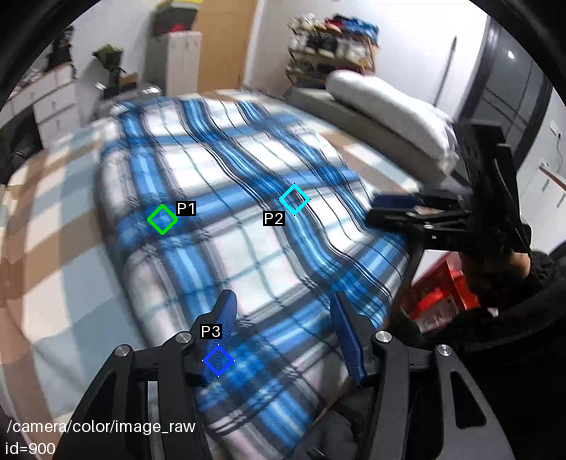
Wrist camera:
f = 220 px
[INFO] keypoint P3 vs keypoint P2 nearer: keypoint P3
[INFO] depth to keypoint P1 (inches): 4.8
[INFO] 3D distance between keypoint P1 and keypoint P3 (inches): 3.6
